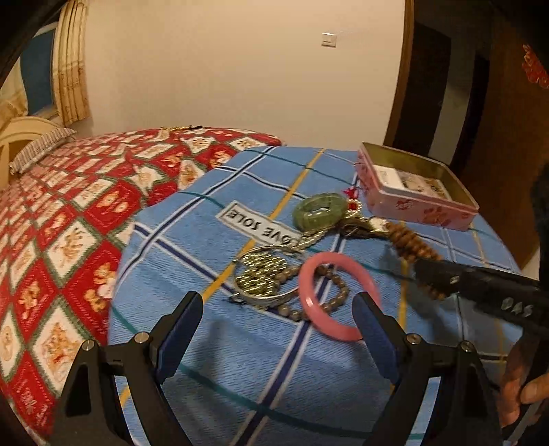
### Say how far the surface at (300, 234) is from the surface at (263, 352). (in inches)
5.1 in

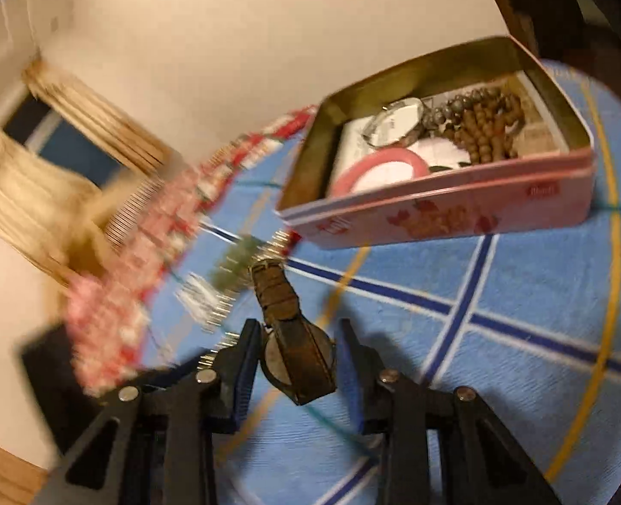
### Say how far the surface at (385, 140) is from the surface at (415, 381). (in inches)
7.4 in

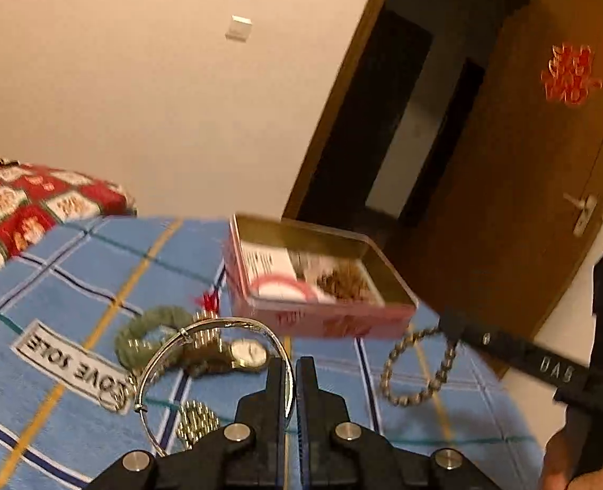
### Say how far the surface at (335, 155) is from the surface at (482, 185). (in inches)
68.9 in

